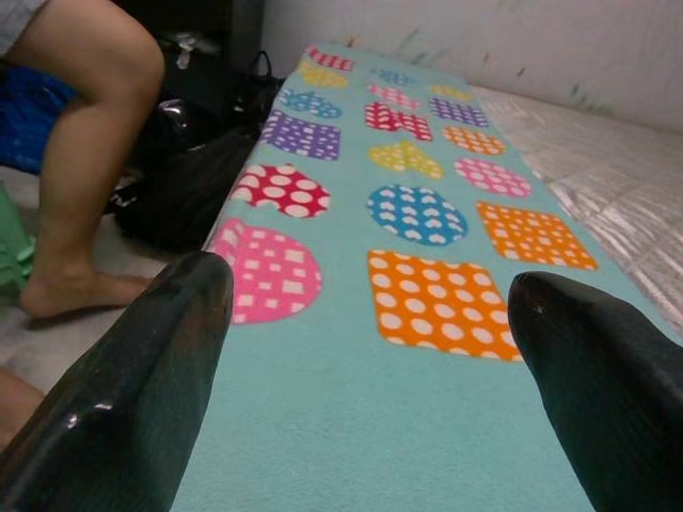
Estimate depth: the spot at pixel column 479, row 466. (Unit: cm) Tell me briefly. Close to 27 centimeters.
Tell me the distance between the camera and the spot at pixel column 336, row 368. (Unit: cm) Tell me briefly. 31 centimeters, roughly.
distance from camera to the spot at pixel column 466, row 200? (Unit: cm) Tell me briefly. Estimated at 61 centimeters.
